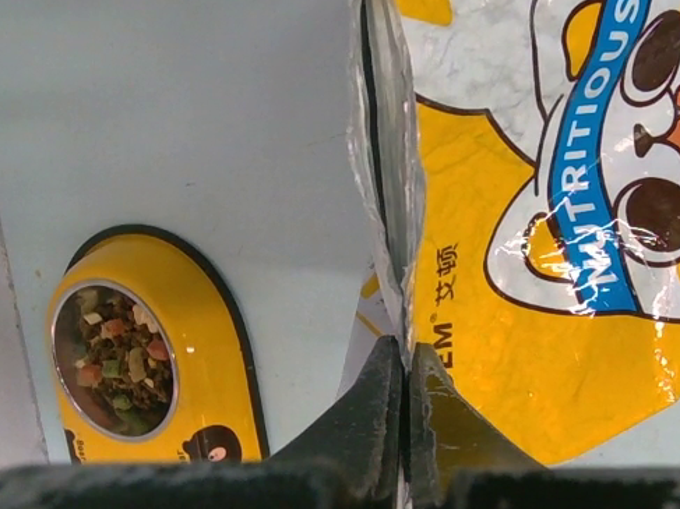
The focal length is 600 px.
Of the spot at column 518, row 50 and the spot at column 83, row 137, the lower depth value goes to the spot at column 518, row 50.
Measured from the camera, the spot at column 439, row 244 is 153 millimetres away.
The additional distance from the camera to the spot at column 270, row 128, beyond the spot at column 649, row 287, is 288 millimetres.
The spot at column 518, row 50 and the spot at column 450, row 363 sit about 80 millimetres from each other.
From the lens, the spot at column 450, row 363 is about 155 millimetres away.
